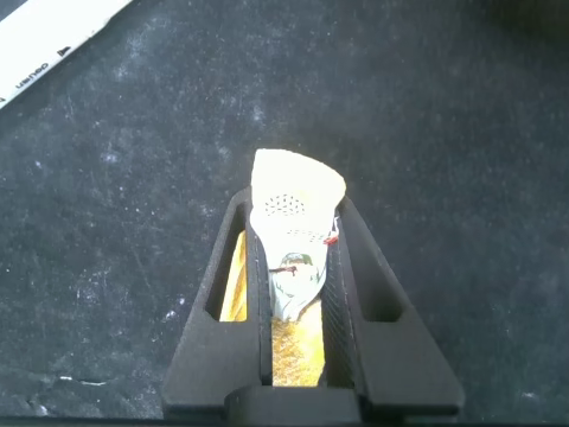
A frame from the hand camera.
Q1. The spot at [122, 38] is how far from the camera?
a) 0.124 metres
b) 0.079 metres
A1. a

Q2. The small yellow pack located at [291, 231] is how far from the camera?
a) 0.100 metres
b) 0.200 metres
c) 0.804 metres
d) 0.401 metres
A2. a

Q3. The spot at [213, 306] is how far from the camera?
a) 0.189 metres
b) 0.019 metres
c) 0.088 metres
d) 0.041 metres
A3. c

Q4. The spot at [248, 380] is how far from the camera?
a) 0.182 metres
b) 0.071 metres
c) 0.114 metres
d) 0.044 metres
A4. b

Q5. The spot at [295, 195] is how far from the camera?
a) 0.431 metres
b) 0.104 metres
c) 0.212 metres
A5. b

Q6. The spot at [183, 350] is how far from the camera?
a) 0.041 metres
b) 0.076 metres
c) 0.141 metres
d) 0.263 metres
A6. b

